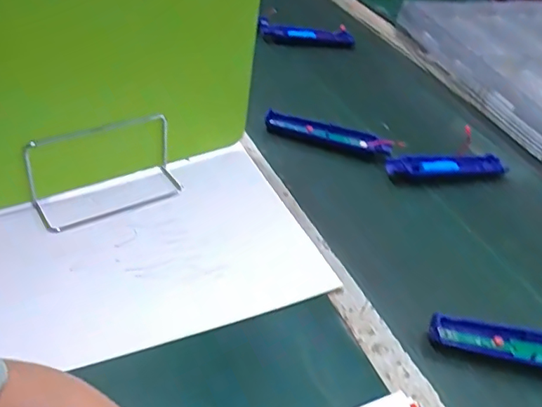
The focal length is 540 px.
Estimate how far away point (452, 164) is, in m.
0.71
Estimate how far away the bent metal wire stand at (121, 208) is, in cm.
56.7
